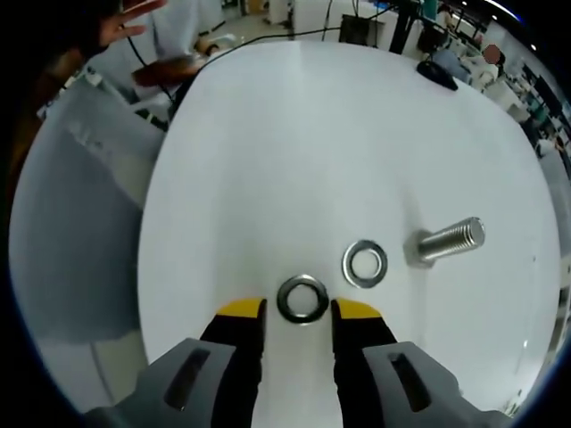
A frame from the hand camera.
### How far is it from the bolt at (446, 243) over to the surface at (267, 280)? [metres]
0.121 m.

### How far is the bolt at (446, 243) from where the picture was taken? [metres]
0.086 m.

### What distance is the surface at (284, 119) from the camera at? [metres]
0.169 m.

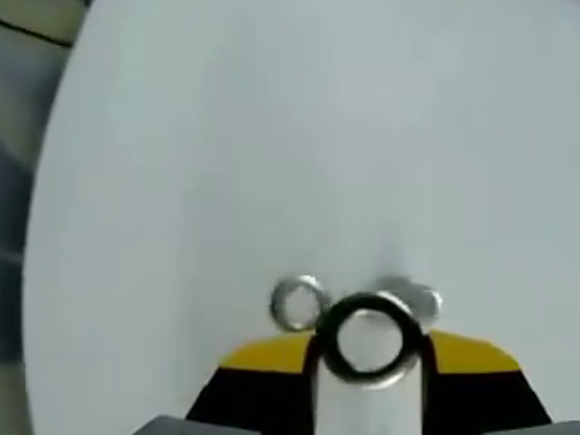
### How far is it from the held washer at (363, 339) over to the surface at (122, 330)? [metres]
0.147 m.

### How far is the held washer at (363, 339) from where the picture was taken? [metres]
0.214 m.

### What distance is the surface at (58, 133) from the camera at? [metres]
0.243 m.

